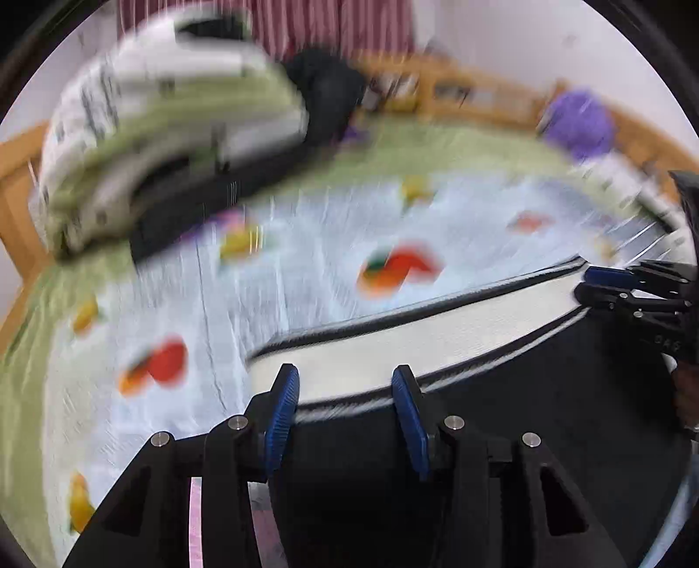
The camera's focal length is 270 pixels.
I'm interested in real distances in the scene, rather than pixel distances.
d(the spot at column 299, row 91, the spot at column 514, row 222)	51 cm
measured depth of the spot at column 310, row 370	13 cm
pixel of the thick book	no thick book in this image
